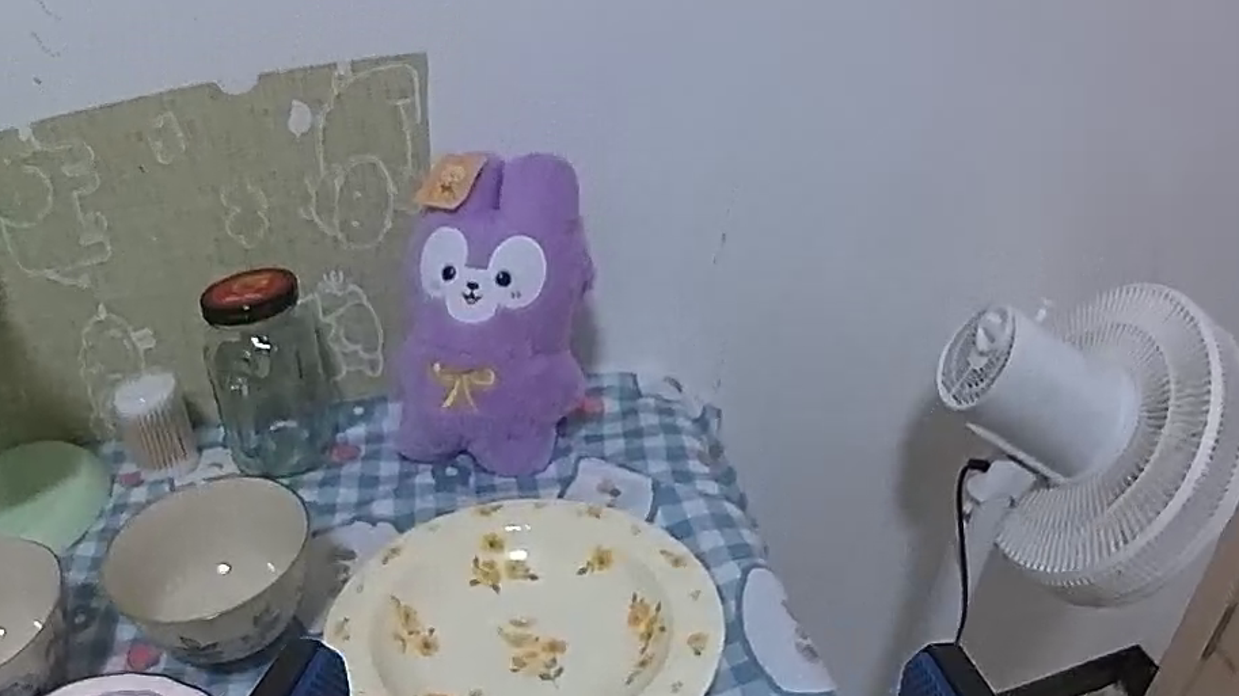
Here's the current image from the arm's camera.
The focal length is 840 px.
I'm curious how wide the purple plush toy is.
Answer:
Close to 11.1 cm.
Along whichever side is longest, how long is the purple plush toy?
Answer:
It measures roughly 22.0 cm.
Distance from the purple plush toy at (489, 377) to the white floor fan at (1114, 409)?
Answer:
It comes to 49.2 cm.
How much distance separates the camera from the white floor fan at (1114, 409)?
Answer:
Roughly 59.6 cm.
What distance is the purple plush toy from the camera at?
Answer:
The depth is 55.6 cm.
